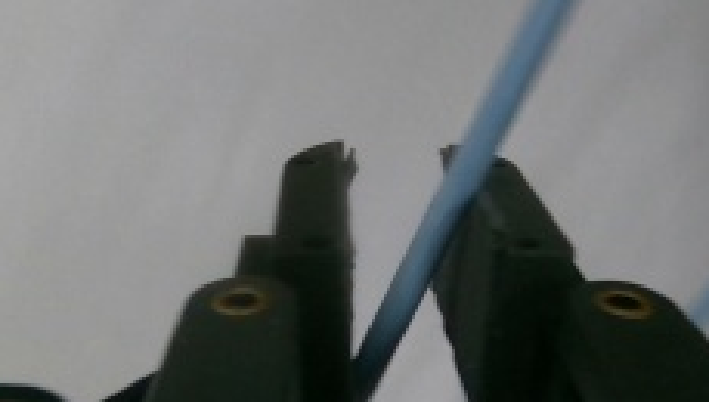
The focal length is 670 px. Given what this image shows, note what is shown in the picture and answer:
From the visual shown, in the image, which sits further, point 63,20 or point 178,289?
point 63,20

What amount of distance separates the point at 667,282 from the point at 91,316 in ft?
0.627

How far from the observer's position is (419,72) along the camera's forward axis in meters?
0.268

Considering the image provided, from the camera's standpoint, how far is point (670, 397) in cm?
6.3

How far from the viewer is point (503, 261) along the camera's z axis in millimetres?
85

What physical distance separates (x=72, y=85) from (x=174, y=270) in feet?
0.316

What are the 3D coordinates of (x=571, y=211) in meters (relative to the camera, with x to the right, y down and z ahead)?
(0.075, 0.004, 0.234)

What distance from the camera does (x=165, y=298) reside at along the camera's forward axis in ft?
0.732

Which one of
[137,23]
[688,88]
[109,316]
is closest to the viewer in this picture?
[109,316]

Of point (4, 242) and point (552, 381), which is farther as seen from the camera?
point (4, 242)

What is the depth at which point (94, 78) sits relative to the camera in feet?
0.894

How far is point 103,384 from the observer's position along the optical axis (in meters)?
0.208

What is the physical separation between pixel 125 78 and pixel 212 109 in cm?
4.0

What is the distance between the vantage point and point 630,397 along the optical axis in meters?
0.063

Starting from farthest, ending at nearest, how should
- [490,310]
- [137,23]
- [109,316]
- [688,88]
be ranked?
[137,23], [688,88], [109,316], [490,310]

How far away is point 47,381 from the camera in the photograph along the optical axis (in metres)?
0.209

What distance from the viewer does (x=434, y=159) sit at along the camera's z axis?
24.7 cm

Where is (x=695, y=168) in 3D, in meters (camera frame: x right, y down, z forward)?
(0.121, -0.011, 0.240)

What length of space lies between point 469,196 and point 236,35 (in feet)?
0.658

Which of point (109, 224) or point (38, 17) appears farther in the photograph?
point (38, 17)

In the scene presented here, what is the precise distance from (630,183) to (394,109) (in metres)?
0.089

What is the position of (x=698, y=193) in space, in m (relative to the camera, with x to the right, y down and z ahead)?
(0.121, -0.002, 0.236)

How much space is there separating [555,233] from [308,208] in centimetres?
3.5
